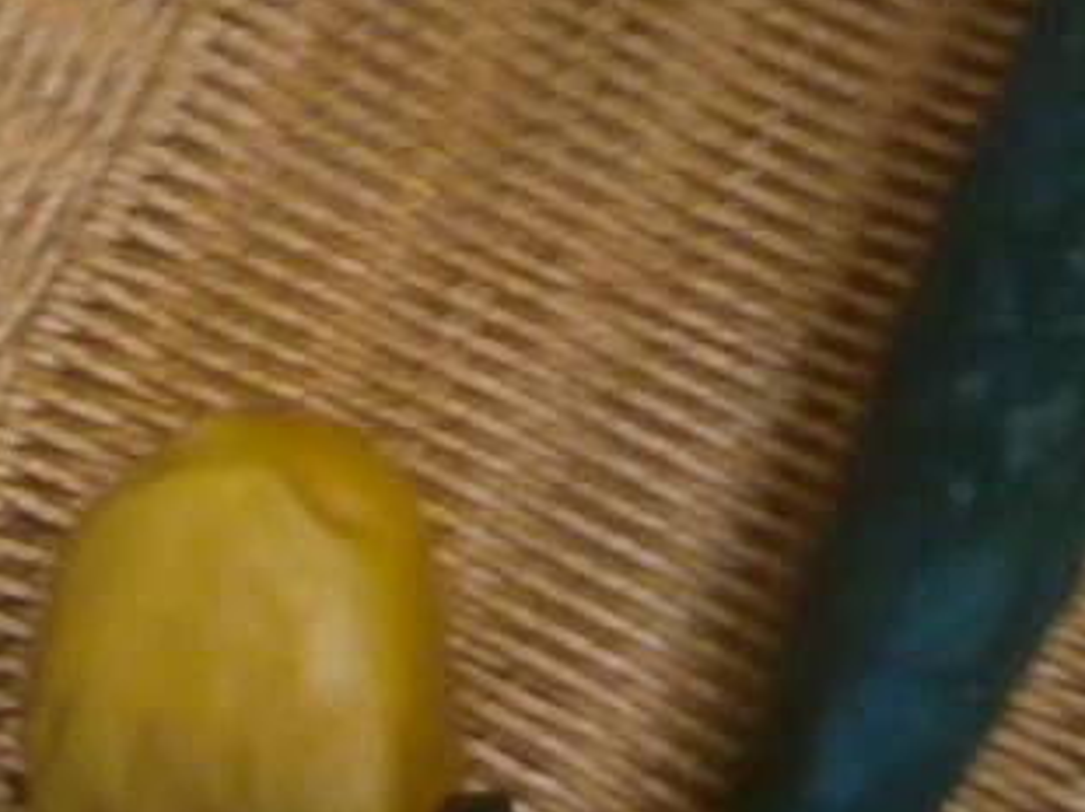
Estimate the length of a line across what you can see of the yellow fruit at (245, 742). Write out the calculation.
Physical size ~ 5.7 cm
Endpoints: (27, 771), (461, 715)
Size in the image = sqrt((461 - 27)**2 + (771 - 715)**2) = 438 px
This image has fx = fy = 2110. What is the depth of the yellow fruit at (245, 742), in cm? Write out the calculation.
Depth = focal length * physical size / size in the image = 2110 * 5.7 / 438 = 27.5 cm
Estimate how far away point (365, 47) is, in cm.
31.9
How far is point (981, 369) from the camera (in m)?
0.256
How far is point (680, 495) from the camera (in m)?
0.306
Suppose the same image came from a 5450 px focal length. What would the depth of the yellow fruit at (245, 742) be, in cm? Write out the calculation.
Depth = focal length * physical size / size in the image = 5450 * 5.7 / 438 = 70.9 cm
